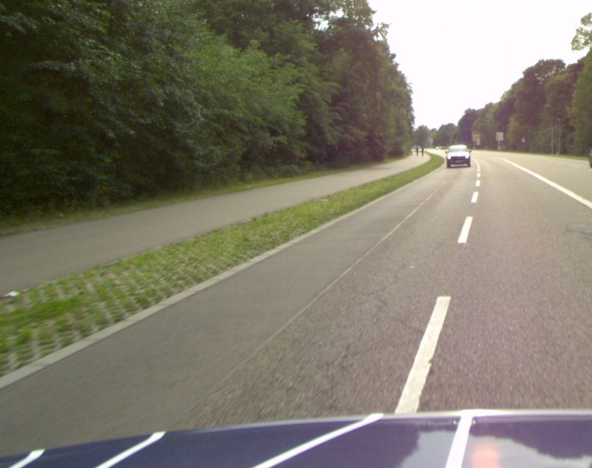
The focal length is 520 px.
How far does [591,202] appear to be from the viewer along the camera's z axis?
12112mm

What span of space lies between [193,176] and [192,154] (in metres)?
1.13

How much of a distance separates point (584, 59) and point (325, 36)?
31.8 m

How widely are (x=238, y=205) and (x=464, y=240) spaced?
30.4 ft

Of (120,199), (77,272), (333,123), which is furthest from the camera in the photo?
(333,123)

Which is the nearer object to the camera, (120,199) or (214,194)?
(120,199)

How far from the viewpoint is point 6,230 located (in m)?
14.0

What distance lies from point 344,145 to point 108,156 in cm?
2762

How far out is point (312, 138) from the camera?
36594mm

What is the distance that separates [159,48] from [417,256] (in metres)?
11.3

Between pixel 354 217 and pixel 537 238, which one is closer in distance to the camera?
pixel 537 238

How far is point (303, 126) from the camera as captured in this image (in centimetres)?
3053

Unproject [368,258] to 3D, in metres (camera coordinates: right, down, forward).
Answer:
(1.16, 0.40, 8.25)

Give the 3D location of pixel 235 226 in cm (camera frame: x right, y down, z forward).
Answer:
(-116, -20, 1259)

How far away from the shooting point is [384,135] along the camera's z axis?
155 feet

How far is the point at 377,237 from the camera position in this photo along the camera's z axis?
9.97 meters

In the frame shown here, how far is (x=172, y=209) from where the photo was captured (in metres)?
16.5

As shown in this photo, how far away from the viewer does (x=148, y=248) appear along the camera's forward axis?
419 inches

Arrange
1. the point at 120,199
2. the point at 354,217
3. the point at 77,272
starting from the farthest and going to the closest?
the point at 120,199, the point at 354,217, the point at 77,272

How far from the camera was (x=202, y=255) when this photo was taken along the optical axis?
9496mm

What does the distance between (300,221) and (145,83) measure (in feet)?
19.6

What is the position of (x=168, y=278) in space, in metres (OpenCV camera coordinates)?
(-1.55, 0.54, 8.07)

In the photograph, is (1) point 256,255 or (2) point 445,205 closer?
(1) point 256,255
